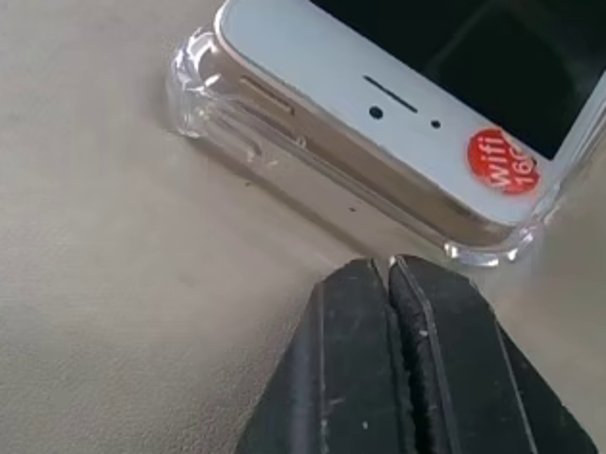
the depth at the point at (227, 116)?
4.5 inches
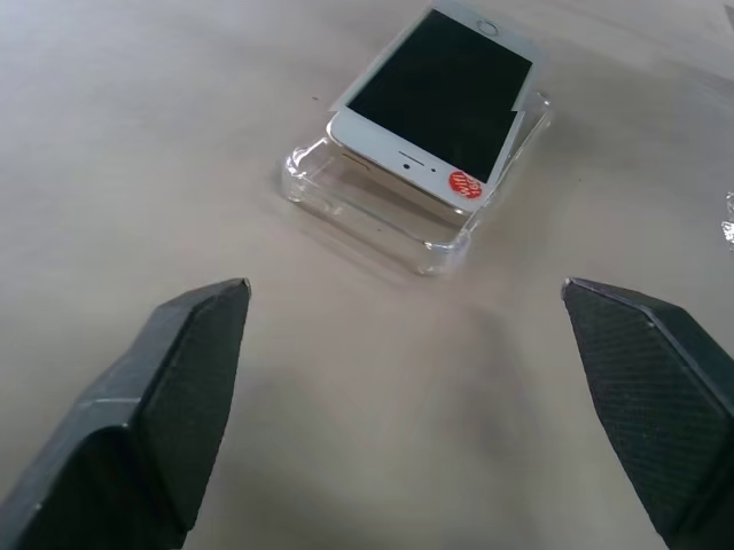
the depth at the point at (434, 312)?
5.1 inches
